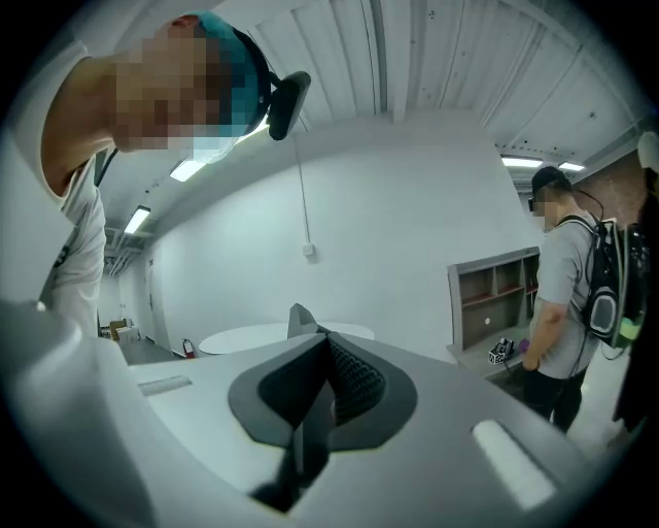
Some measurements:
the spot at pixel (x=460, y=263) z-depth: 932 millimetres
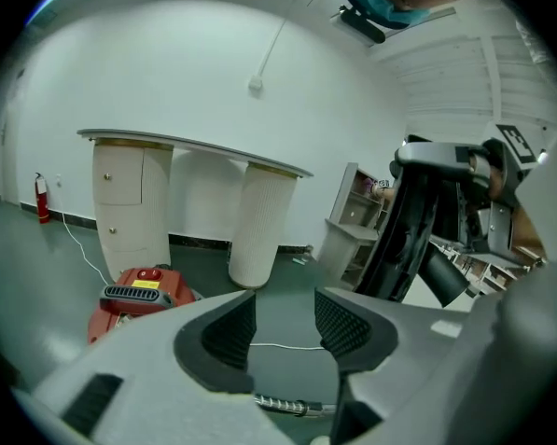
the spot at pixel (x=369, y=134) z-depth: 1234 millimetres
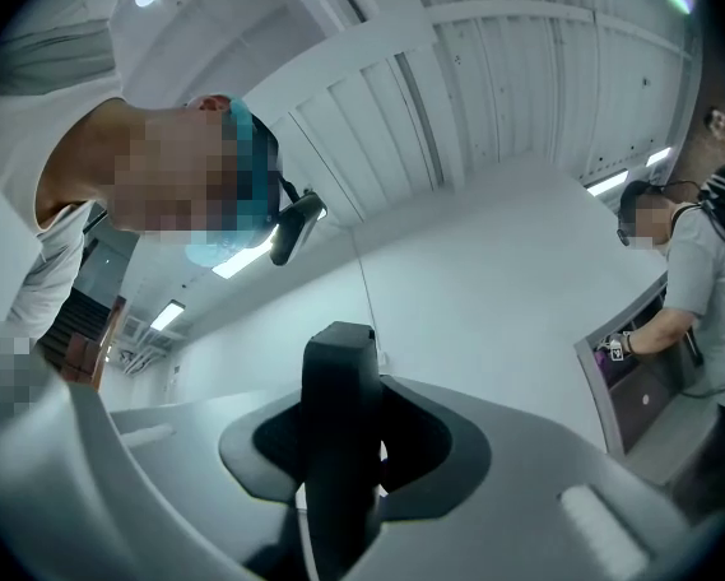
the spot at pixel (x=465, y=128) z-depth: 1154 millimetres
